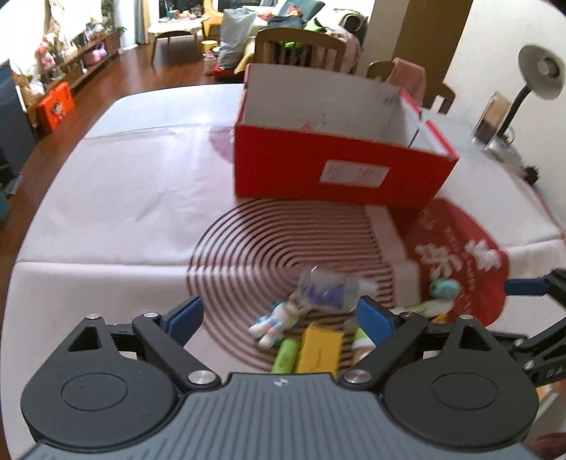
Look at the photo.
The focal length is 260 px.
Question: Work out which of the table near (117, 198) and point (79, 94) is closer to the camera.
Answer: table near (117, 198)

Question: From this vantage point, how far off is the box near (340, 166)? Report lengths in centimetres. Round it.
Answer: 29

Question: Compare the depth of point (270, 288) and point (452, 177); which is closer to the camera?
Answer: point (270, 288)

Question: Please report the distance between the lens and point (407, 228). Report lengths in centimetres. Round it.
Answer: 33

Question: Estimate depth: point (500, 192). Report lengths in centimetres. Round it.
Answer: 44

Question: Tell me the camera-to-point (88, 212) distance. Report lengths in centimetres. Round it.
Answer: 29

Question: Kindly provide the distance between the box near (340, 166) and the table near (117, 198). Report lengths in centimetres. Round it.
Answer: 29

